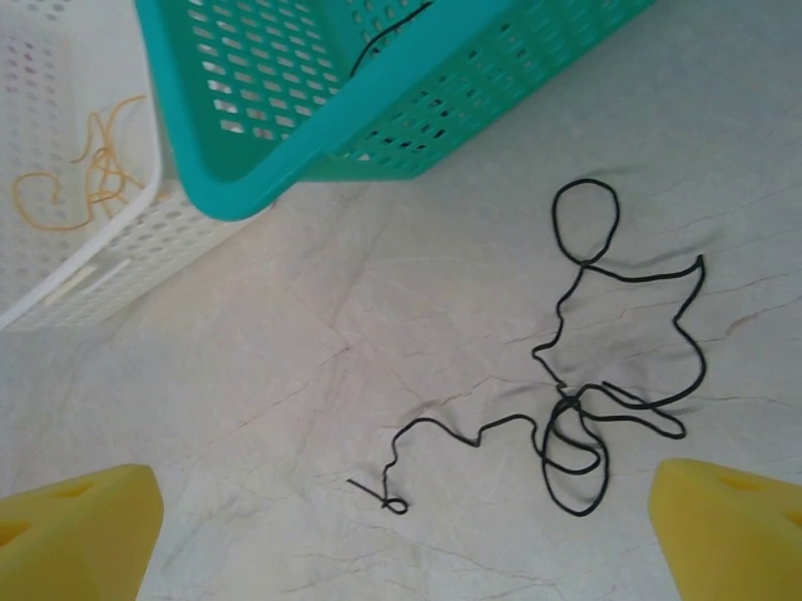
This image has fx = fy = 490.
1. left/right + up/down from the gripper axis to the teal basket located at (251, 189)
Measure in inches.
It's 1.9 inches left and 1.4 inches up.
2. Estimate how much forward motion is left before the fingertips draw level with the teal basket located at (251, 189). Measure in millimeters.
88 millimeters from the fingertips.
